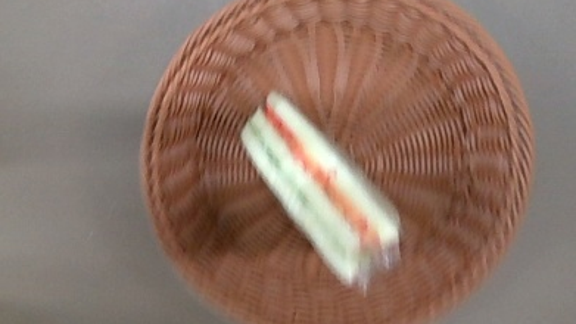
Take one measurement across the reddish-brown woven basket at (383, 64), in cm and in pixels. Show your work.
True size ~ 29.0 cm
Edges: (142, 157), (532, 157)
Apparent size = 532 - 142 = 390 px
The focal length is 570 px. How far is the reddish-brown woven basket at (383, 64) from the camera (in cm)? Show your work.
Distance from the camera = focal length * true size / apparent size = 570 * 29.0 / 390 = 42.4 cm
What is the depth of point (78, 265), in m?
0.519
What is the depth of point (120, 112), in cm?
48.2
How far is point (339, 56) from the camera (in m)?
0.449
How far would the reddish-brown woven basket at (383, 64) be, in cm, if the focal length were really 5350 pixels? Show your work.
Distance from the camera = focal length * true size / apparent size = 5350 * 29.0 / 390 = 397.8 cm
